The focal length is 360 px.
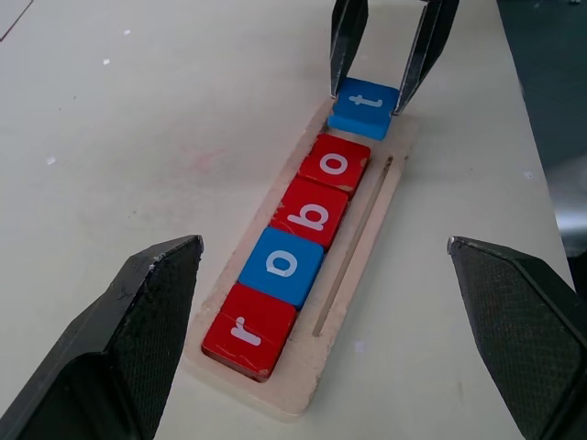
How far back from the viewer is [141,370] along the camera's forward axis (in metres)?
0.066

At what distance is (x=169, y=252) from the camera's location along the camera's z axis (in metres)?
0.079

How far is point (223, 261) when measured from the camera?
7.02 inches

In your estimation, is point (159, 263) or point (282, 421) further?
point (282, 421)

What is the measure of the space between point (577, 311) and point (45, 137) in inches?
10.74

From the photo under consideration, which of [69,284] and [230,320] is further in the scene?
[69,284]

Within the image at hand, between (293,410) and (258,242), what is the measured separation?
73 millimetres

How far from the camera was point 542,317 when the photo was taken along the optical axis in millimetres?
65

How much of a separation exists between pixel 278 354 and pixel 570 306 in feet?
0.353

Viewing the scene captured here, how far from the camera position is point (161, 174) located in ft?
0.684

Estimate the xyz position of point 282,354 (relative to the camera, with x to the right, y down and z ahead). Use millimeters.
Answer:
(-4, 55, 149)

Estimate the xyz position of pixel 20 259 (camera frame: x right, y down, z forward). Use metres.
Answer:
(-0.140, 0.020, 0.185)

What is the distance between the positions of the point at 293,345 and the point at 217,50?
0.698 ft

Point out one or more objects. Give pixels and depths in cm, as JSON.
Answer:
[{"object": "wooden tray", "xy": [362, 240], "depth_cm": 17.5}]

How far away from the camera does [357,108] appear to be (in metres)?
0.182

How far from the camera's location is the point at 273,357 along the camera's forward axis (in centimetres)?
14.5

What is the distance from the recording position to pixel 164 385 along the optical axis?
0.076m

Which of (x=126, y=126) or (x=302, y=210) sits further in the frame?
(x=126, y=126)
